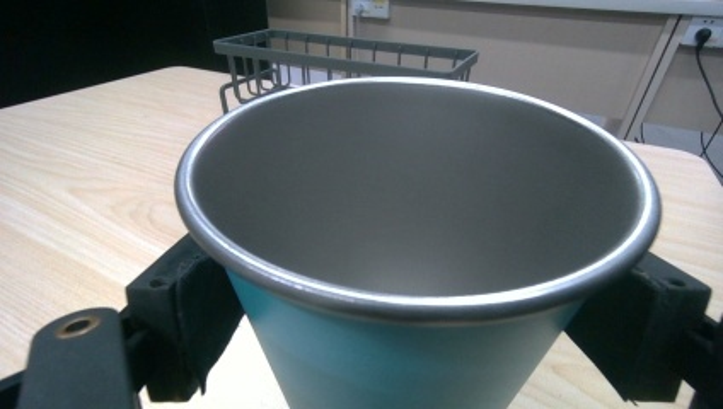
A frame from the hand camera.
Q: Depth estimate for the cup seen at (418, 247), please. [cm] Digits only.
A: 14
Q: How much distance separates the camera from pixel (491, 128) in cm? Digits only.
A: 10
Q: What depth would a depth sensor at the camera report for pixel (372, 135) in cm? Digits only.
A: 12
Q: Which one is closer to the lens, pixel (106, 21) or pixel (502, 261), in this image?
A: pixel (502, 261)
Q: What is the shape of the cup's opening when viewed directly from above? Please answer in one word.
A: Round
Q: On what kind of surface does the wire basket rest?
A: The wire basket rests on a table with a light wood-grain surface.
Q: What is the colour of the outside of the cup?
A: The outside of the cup is turquoise blue.
